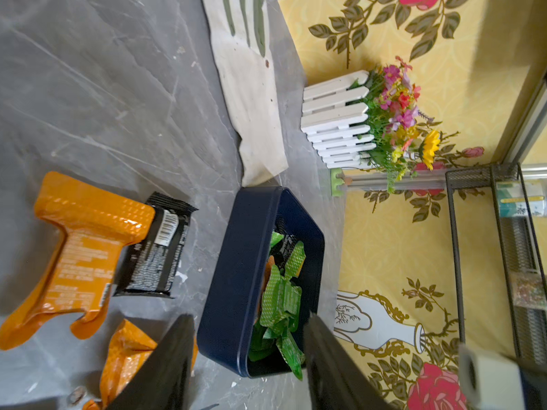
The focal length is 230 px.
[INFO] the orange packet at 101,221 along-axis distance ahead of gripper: 6.7 centimeters
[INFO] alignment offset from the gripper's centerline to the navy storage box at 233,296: 1.1 centimeters to the left and 9.7 centimeters down
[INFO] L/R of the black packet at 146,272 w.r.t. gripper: left
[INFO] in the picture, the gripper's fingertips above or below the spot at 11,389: above
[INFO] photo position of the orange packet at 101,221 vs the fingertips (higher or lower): higher
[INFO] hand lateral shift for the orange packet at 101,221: 9.5 centimeters to the left
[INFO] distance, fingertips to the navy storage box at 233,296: 14.0 centimeters
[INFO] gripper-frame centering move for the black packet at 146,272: 7.4 centimeters to the left and 3.6 centimeters down
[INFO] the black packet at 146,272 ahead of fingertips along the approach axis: 6.8 centimeters
